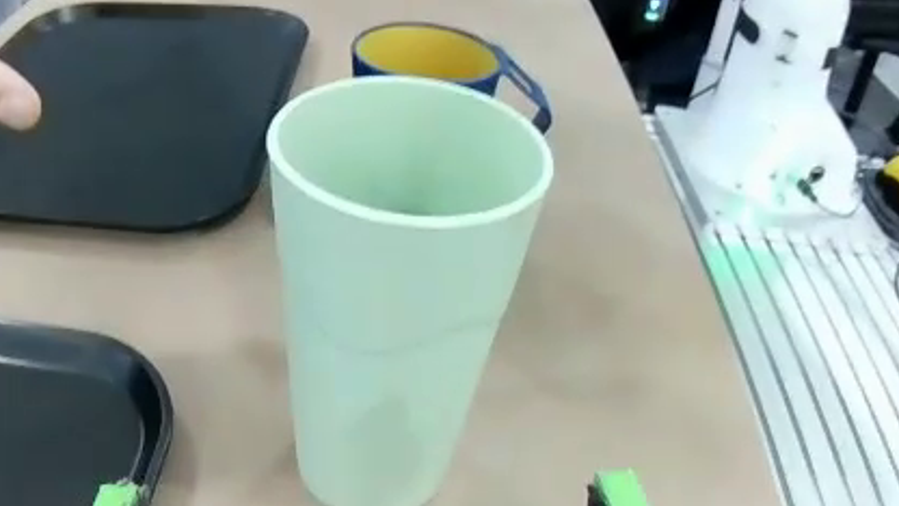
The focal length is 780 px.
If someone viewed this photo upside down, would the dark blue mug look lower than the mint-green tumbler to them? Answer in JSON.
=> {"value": "yes"}
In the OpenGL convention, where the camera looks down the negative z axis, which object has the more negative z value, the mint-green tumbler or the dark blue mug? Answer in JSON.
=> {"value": "the dark blue mug"}
